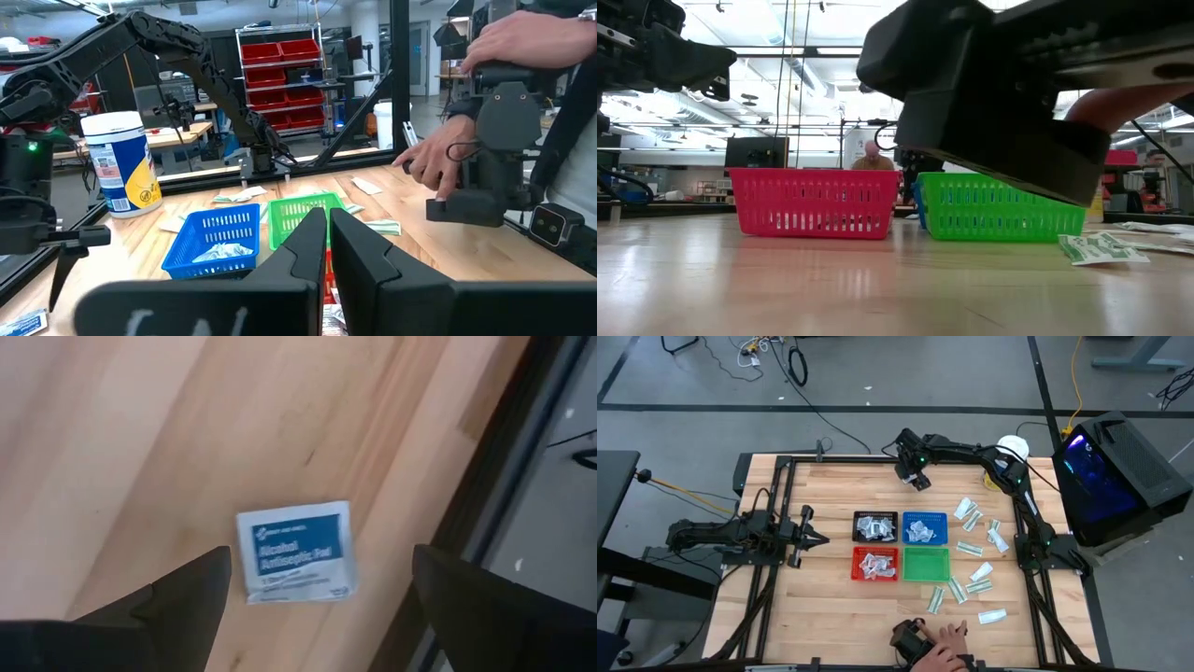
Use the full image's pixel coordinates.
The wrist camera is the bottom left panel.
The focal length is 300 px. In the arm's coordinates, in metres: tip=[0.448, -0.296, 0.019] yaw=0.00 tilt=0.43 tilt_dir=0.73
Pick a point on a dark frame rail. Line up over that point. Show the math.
Dark frame rail: pixel (521, 448)
Where the gripper would land: (306, 544)
Offset right in the image ≈ 0.097 m
Offset up in the image ≈ 0.043 m
Image right, in the arm's axes = (cos(yaw), sin(yaw)) = (cos(0.00), sin(0.00)) = (1.000, 0.000)
Image up, in the arm's axes = (-sin(yaw), cos(yaw)) = (0.000, 1.000)
Move = offset right × image right + offset up × image up = 0.097 × (1.000, 0.000) + 0.043 × (0.000, 1.000) = (0.097, 0.043) m
New position = tip + move = (0.448, -0.296) + (0.097, 0.043) = (0.545, -0.253) m
Distance to move = √(0.097² + 0.043²) = 0.106 m
Lined up before moving (within 0.02 m)? 0.106 ≥ 0.02, so no
